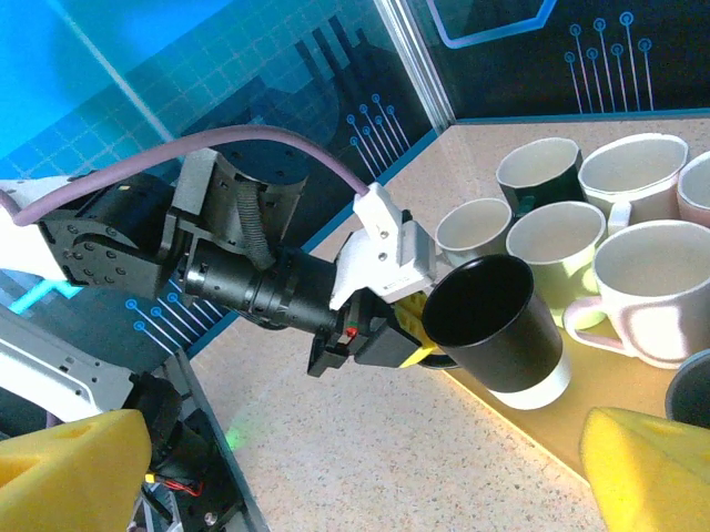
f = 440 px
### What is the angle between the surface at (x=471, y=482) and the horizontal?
roughly 0°

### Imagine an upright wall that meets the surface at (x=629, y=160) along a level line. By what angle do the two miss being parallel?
roughly 62°

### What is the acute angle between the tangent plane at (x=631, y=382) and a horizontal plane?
roughly 0°

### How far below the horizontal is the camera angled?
roughly 31°

